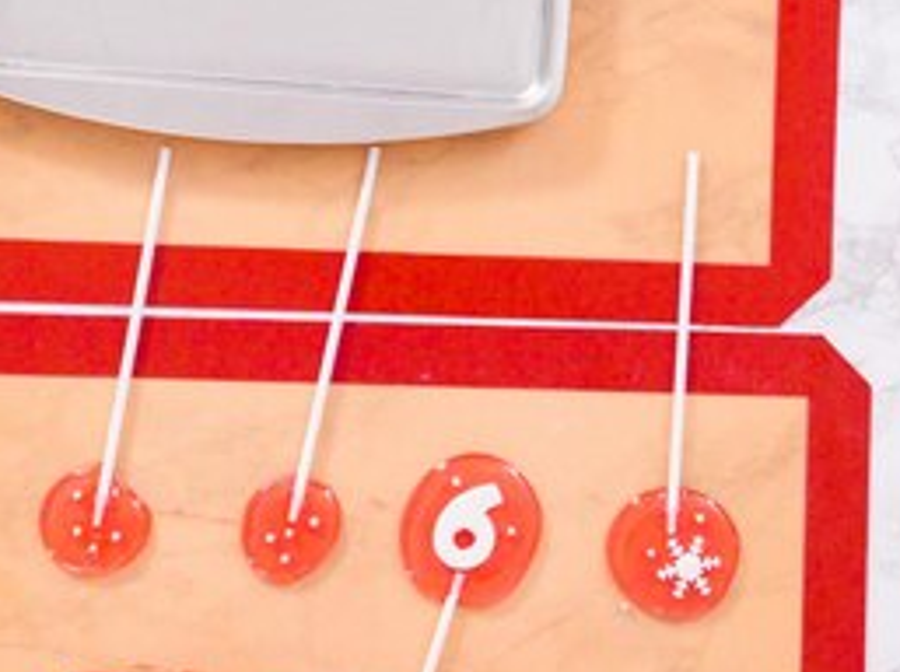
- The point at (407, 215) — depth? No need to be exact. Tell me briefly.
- 85 cm, roughly.
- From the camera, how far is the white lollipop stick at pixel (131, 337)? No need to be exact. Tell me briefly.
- Its depth is about 84 cm.
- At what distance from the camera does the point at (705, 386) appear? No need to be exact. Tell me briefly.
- Roughly 86 cm from the viewpoint.
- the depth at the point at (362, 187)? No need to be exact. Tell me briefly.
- 84 cm, roughly.
